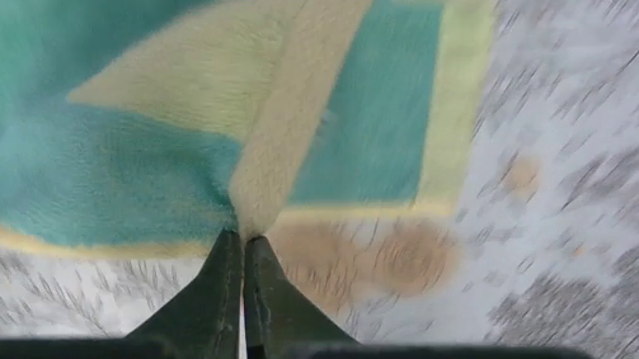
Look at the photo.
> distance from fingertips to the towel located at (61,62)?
9.3 cm
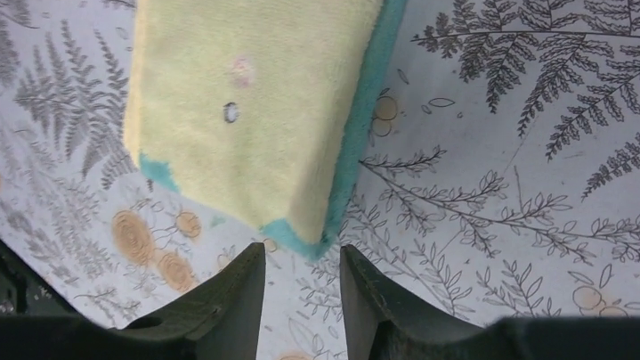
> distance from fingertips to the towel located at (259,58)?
8.1 cm
